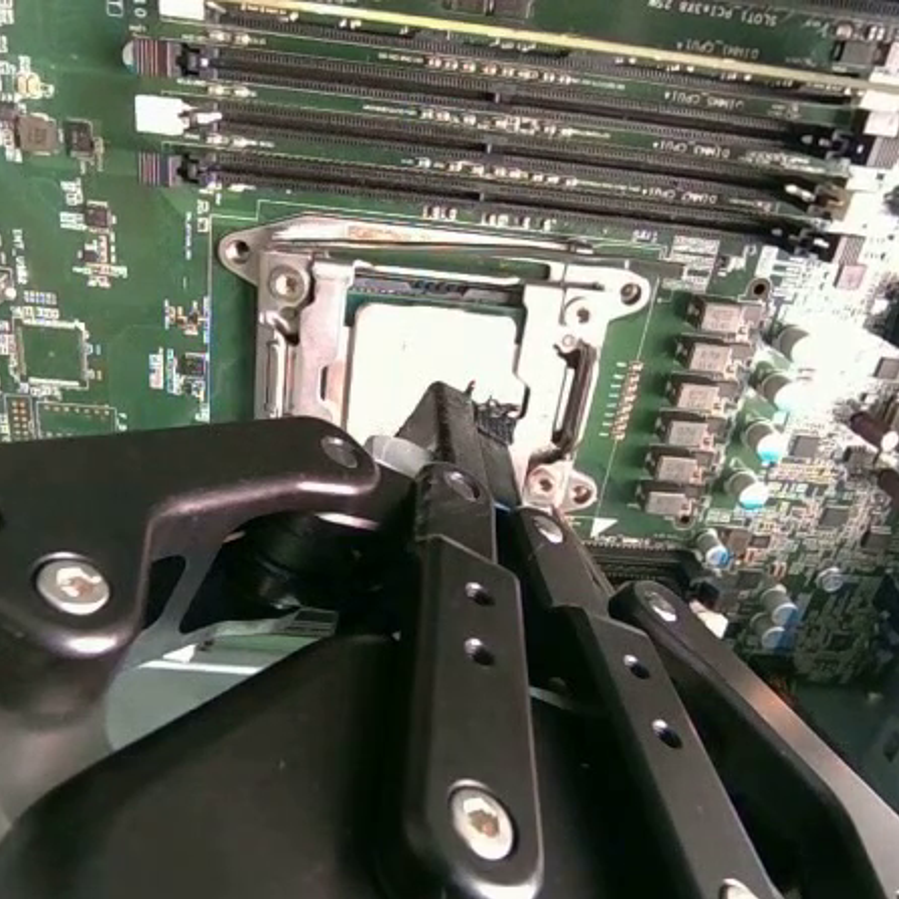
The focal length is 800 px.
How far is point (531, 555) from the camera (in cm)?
11.7
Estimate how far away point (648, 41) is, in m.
0.168
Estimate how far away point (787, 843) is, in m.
0.091
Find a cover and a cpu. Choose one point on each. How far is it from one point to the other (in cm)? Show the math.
Cover: pixel (295, 333), depth: about 19.2 cm
Cpu: pixel (430, 333), depth: about 18.9 cm
Difference in the image plane: about 3.2 cm
Depth difference = 19.2 - 18.9 = 0.3 cm
Straight-line distance = sqrt(difference in the image plane^2 + depth difference^2) = sqrt(3.2^2 + 0.3^2) = 3.2 cm
